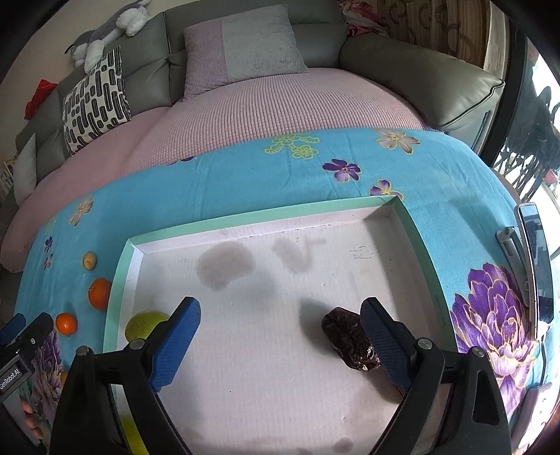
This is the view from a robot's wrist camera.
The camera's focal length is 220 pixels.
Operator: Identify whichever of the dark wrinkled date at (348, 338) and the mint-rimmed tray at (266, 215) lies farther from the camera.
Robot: the mint-rimmed tray
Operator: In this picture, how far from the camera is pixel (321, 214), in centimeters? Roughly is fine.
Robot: 20 centimeters
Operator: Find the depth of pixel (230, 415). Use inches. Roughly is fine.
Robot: 5 inches
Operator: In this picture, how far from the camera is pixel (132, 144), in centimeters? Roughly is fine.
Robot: 50 centimeters
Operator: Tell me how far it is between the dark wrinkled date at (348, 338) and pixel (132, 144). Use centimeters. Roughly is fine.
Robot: 71 centimeters
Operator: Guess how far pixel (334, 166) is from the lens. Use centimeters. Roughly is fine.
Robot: 26 centimeters
